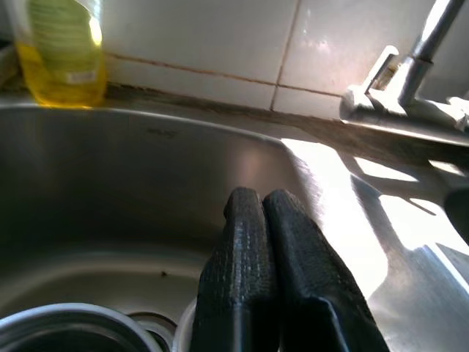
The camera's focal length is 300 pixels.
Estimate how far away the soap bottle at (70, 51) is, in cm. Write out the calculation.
Physical span ≈ 6.9 cm
Endpoints: (19, 54), (102, 50)
Apparent span = √((102 − 19)² + (54 − 50)²) = 83 px
Depth = focal length × physical span / apparent span = 300 × 6.9 / 83 = 24.9 cm
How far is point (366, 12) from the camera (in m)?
0.304
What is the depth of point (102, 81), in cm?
28.6
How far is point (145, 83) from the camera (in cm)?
34.3
